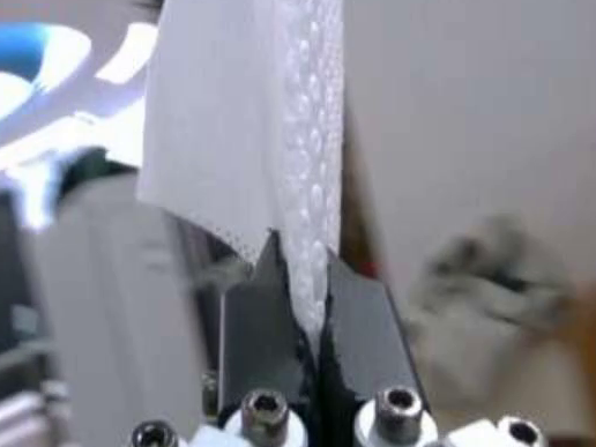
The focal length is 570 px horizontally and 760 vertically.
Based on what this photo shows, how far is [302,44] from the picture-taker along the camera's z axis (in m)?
0.12

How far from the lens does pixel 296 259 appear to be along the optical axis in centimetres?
11.9

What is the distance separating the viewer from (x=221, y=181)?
0.479ft

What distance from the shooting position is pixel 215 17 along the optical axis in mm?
142

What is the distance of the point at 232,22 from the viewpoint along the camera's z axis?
0.457 feet

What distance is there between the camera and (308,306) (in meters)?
0.12

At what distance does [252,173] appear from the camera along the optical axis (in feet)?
0.46

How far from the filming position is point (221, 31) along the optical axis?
142 millimetres

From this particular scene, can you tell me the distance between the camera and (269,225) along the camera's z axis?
0.14 m
